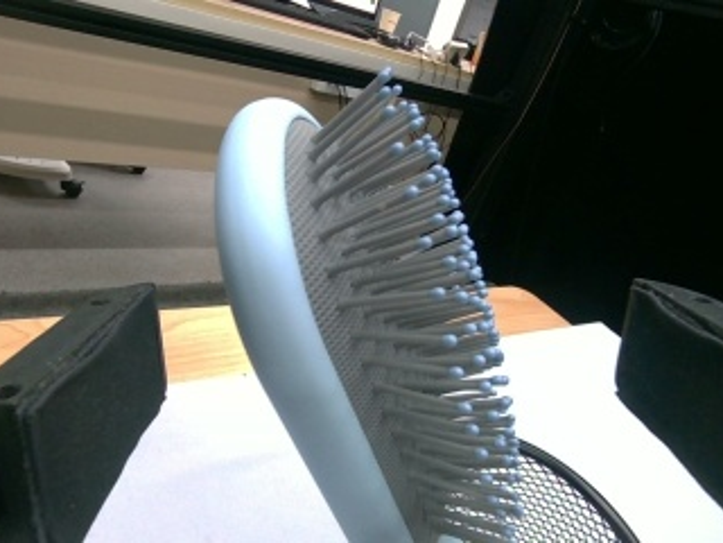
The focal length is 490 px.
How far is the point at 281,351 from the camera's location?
7.3 centimetres

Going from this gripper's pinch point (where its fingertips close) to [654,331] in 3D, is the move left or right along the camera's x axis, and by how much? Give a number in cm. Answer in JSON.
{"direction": "right", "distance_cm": 4.7}

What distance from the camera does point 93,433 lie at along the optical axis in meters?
0.07

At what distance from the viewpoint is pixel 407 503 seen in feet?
0.30

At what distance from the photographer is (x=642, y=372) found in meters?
0.09

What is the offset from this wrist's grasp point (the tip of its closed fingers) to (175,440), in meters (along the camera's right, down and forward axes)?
(-0.102, 0.080, 0.137)

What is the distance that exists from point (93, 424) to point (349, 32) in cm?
152.1

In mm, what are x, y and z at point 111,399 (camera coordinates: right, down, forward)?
(-38, 19, 72)

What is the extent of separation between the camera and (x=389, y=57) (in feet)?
4.40

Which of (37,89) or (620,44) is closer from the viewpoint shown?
(37,89)

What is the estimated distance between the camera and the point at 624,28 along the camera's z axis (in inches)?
47.37

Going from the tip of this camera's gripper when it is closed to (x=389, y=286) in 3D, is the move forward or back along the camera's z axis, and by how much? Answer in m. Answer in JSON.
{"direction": "back", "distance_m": 0.041}

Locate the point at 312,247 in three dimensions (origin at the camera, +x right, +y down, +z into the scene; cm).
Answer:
(-0.8, -0.4, 7.7)

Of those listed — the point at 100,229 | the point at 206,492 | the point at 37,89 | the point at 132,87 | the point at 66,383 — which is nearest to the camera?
the point at 66,383

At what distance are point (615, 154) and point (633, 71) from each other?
0.20m

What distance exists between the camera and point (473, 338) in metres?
0.07

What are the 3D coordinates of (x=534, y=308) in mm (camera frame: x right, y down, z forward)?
(191, 41, 554)

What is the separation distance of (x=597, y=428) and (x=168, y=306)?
3.815 feet

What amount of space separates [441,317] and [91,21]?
89.7 centimetres

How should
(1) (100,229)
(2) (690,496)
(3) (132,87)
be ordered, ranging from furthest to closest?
(1) (100,229) > (3) (132,87) > (2) (690,496)

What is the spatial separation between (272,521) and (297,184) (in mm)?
204

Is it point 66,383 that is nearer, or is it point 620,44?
point 66,383

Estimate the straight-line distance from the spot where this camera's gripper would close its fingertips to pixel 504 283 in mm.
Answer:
1480

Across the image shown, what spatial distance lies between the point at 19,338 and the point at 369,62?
1.20 m

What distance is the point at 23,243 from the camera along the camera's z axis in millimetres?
1329

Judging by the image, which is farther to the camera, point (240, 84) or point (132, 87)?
point (240, 84)

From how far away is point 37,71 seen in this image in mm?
1012
